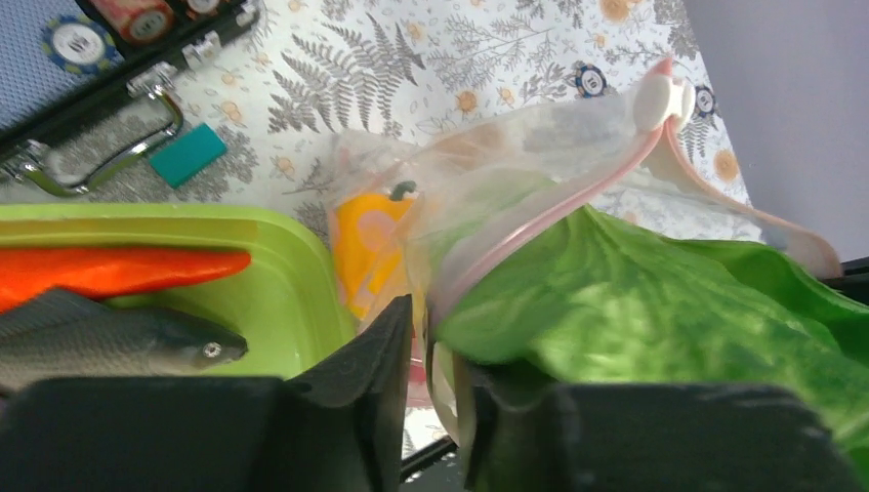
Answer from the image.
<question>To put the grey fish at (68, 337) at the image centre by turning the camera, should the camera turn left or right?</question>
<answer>left</answer>
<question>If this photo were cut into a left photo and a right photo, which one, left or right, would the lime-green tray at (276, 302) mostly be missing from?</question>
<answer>right</answer>
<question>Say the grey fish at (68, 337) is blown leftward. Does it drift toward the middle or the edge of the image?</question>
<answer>the edge</answer>
